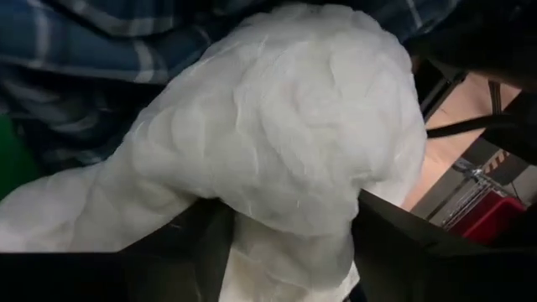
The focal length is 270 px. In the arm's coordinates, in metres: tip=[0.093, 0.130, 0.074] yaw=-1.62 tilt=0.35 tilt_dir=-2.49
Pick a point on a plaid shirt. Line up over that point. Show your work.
Plaid shirt: pixel (94, 53)
Going straight down, the gripper lands at: (293, 196)
Gap right in the image ≈ -0.059 m
Gap up in the image ≈ 0.056 m
Image right, in the arm's axes = (cos(yaw), sin(yaw)) = (cos(-1.62), sin(-1.62)) = (-0.049, -0.999)
Image up, in the arm's axes = (-sin(yaw), cos(yaw)) = (0.999, -0.049)
Move = gap right × image right + gap up × image up = -0.059 × (-0.049, -0.999) + 0.056 × (0.999, -0.049) = (0.059, 0.056) m
Target = tip + move = (0.093, 0.130) + (0.059, 0.056) = (0.152, 0.186) m
Distance to move = √(0.059² + 0.056²) = 0.081 m
Lined up before moving (within 0.02 m)? 0.081 ≥ 0.02, so no
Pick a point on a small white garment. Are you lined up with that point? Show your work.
Small white garment: pixel (282, 128)
Going straight down, the gripper lands at: (293, 196)
Gap right in the image ≈ -0.009 m
Gap up in the image ≈ 0.039 m
Image right, in the arm's axes = (cos(yaw), sin(yaw)) = (cos(-1.62), sin(-1.62)) = (-0.049, -0.999)
Image up, in the arm's axes = (-sin(yaw), cos(yaw)) = (0.999, -0.049)
Move = gap right × image right + gap up × image up = -0.009 × (-0.049, -0.999) + 0.039 × (0.999, -0.049) = (0.039, 0.007) m
Target = tip + move = (0.093, 0.130) + (0.039, 0.007) = (0.132, 0.137) m
Distance to move = √(0.039² + 0.007²) = 0.040 m
Lined up (within 0.02 m)? 0.040 ≥ 0.02, so no
